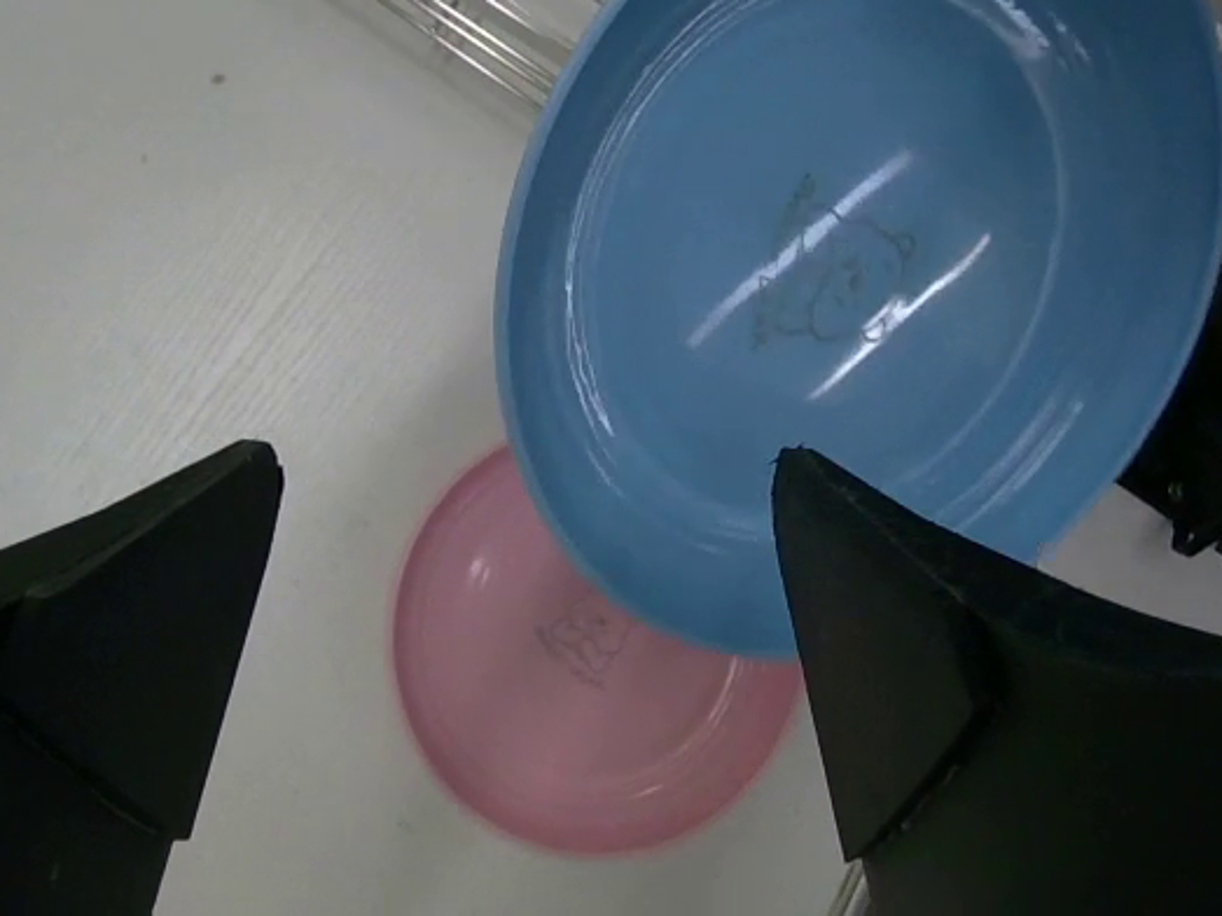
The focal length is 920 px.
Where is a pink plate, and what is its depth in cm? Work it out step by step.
Position in the image: (594, 734)
Opposite edges: (404, 566), (724, 805)
Span in the image = sqrt((724 - 404)**2 + (805 - 566)**2) = 399 px
Actual span ~ 19.2 cm
Distance = focal length * actual span / span in the image = 920 * 19.2 / 399 = 44.3 cm
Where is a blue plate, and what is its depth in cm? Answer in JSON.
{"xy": [875, 192], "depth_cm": 23.3}
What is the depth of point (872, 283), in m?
0.239
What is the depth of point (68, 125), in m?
0.445
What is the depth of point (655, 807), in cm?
42.8
